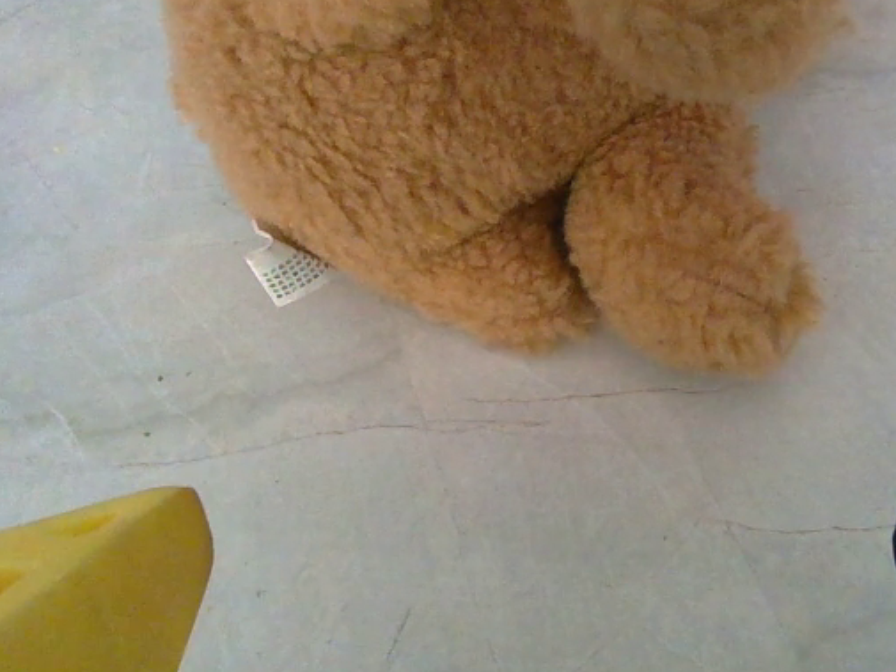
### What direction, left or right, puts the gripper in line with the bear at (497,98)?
left

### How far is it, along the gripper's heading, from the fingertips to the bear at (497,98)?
approx. 76 mm

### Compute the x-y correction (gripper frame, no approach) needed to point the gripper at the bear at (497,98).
left 11 mm, then up 39 mm

